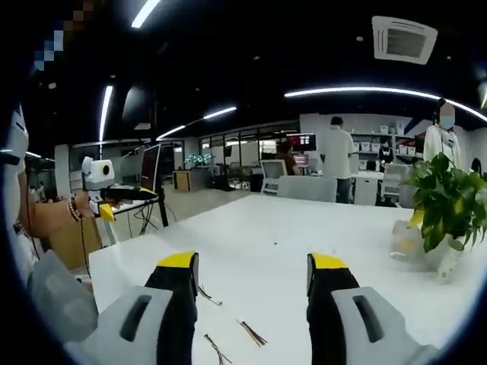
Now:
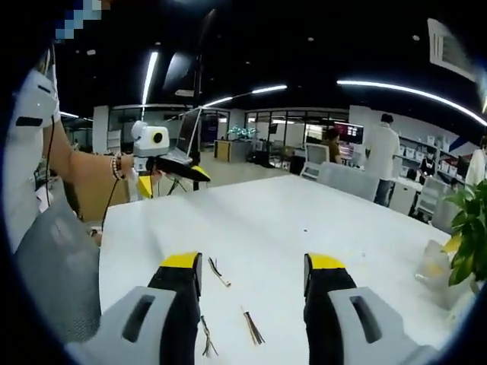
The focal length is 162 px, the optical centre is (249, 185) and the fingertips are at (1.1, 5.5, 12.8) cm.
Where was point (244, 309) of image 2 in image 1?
[240, 320]
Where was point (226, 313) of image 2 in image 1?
[225, 327]
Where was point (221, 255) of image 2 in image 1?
[206, 280]
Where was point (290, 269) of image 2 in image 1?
[271, 279]
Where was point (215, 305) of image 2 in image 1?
[213, 322]
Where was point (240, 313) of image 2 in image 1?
[237, 324]
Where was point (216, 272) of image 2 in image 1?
[205, 295]
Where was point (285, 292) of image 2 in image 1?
[274, 298]
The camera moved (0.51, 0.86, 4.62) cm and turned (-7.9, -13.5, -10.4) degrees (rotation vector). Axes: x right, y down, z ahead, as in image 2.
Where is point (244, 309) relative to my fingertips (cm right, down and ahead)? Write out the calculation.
Same point in image 1: (240, 320)
Lens distortion: too large to triangulate
Estimated depth ≈ 21.9 cm
Right of the camera ≈ -0.9 cm
Down from the camera ≈ 21.7 cm
From the fingertips = (right, down, depth) - fingertips = (-0.9, 21.7, 21.9) - (1.1, 5.5, 12.8) = (-2.0, 16.2, 9.1) cm
Would the fingertips close on that exact spot? no
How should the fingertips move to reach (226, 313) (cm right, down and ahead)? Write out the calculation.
Same point in image 1: (225, 327)
Lens distortion: too large to triangulate
Estimated depth ≈ 20.8 cm
Right of the camera ≈ -4.0 cm
Down from the camera ≈ 21.9 cm
From the fingertips = (right, down, depth) - fingertips = (-4.0, 21.9, 20.8) - (1.1, 5.5, 12.8) = (-5.1, 16.4, 8.0) cm
Would the fingertips close on that exact spot? no
